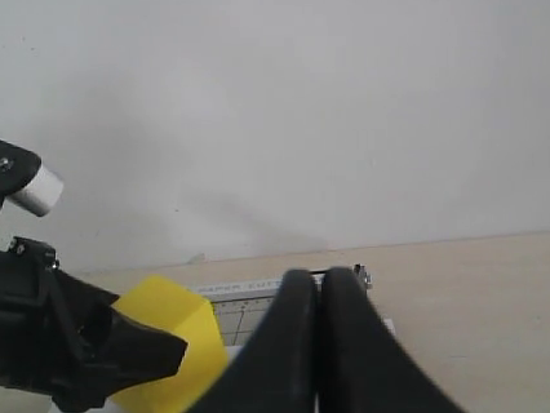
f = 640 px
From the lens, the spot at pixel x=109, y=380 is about thirty-five centimetres away.
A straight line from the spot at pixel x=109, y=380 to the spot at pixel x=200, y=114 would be thirty-nine centimetres long.
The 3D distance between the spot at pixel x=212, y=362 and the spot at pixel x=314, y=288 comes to thirty-four centimetres.
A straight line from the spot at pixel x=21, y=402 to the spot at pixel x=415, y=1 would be fifty centimetres long.
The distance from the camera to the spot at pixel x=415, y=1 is sixty centimetres.
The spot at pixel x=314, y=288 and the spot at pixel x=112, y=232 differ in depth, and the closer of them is the spot at pixel x=314, y=288.
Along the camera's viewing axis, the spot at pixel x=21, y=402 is fifty-seven centimetres out.
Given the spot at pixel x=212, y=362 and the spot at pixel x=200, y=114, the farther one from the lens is the spot at pixel x=200, y=114.
